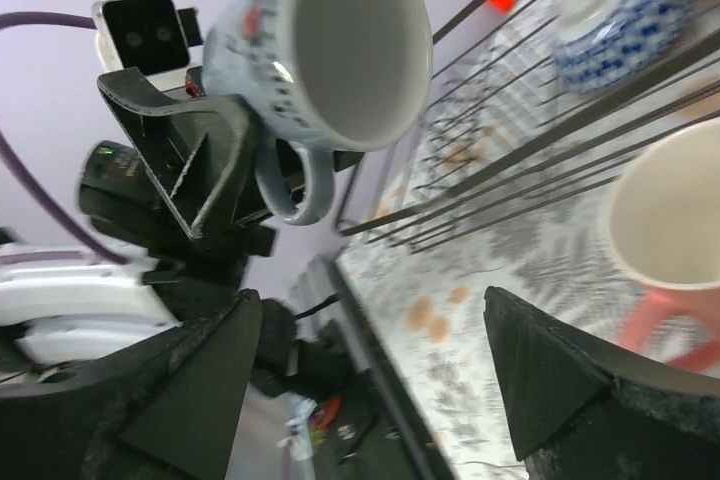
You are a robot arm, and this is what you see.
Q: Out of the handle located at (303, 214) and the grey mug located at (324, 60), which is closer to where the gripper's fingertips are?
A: The handle
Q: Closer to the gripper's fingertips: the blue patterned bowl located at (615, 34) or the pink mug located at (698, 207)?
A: The pink mug
